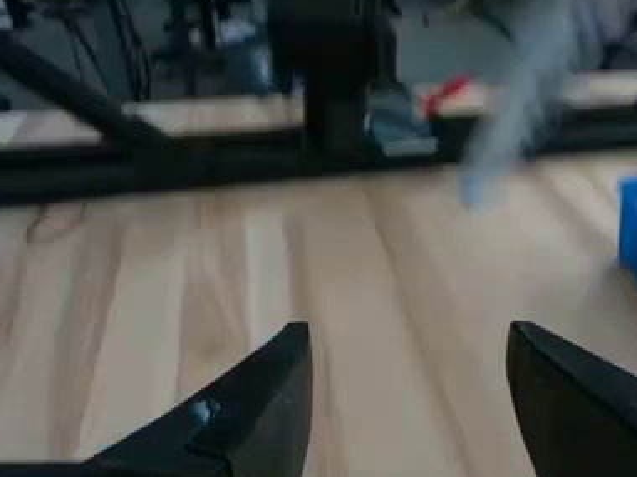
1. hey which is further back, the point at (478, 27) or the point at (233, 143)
the point at (478, 27)
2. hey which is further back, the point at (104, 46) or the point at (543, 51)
the point at (104, 46)
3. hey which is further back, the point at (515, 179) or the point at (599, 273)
the point at (515, 179)
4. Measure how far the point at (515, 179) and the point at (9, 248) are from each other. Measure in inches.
approximately 15.7 inches
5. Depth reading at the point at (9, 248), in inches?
approximately 16.3 inches
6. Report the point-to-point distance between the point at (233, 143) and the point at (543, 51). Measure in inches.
approximately 11.9 inches
